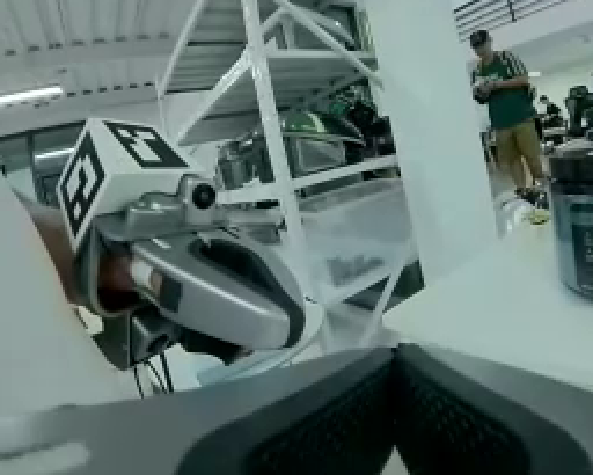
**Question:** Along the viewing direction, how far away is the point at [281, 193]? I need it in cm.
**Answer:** 108.1 cm

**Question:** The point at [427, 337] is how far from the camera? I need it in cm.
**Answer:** 53.7 cm

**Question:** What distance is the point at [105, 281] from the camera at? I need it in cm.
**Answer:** 23.0 cm

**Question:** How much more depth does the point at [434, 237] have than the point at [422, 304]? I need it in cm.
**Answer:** 54.3 cm

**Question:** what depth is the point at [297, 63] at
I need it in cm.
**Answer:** 116.5 cm

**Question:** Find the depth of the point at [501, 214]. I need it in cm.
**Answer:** 131.8 cm

